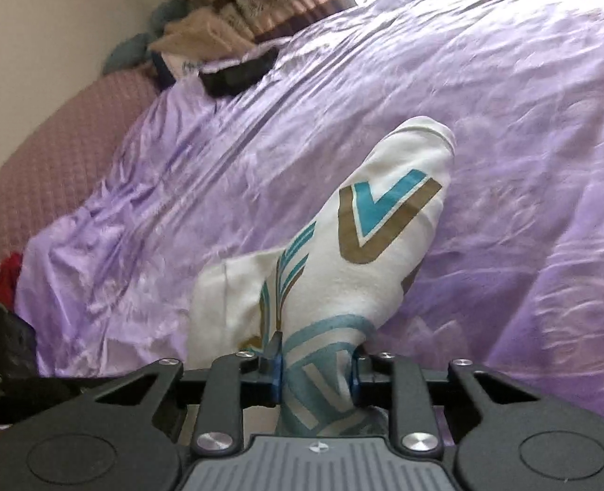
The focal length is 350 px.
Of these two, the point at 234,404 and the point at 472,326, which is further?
the point at 472,326

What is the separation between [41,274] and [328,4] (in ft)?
5.287

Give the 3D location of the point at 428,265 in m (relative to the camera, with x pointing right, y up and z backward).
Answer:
(0.095, -0.015, -0.250)

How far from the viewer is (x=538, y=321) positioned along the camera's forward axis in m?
0.169

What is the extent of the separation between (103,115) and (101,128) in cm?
7.9

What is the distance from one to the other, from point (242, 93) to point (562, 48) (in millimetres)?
958

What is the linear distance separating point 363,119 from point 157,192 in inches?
25.06

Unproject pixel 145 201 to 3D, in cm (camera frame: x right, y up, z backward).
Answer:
(-42.1, 11.9, -86.7)

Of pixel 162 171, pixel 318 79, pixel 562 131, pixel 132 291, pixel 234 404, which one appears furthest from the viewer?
pixel 162 171

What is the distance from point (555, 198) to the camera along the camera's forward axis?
207mm

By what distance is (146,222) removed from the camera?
75.7 cm

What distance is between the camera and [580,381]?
131 millimetres

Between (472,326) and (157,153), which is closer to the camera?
(472,326)

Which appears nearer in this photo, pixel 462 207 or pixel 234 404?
pixel 234 404

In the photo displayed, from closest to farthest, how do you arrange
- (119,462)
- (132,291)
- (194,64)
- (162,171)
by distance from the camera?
1. (119,462)
2. (132,291)
3. (162,171)
4. (194,64)

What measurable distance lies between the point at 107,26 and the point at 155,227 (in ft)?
5.362

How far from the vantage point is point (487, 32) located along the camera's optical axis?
1.469 ft

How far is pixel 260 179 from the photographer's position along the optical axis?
0.549 m

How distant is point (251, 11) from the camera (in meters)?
1.456

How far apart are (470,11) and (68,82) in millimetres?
1749

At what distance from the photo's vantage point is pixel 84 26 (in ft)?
4.490

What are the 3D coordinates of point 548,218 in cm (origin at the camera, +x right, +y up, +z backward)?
(17.5, 2.1, -20.3)

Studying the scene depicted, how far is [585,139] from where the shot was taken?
8.99 inches
